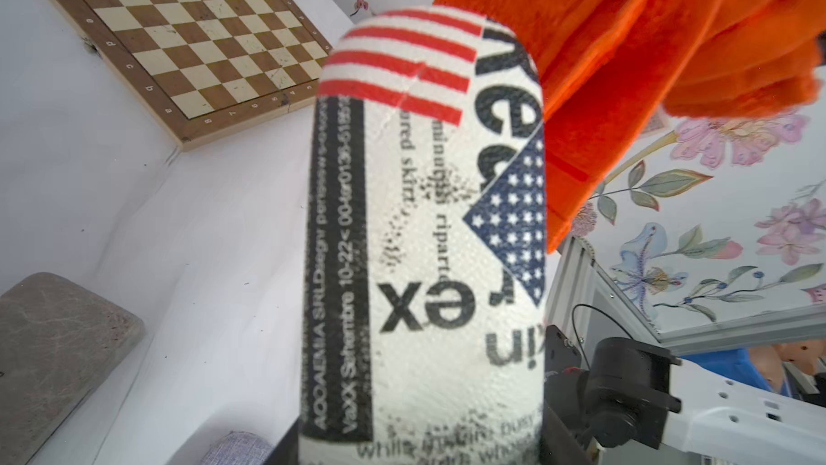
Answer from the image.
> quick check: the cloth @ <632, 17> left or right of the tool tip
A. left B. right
B.
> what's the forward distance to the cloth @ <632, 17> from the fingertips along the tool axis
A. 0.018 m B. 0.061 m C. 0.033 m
B.
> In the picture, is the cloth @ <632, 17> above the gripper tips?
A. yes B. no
A.
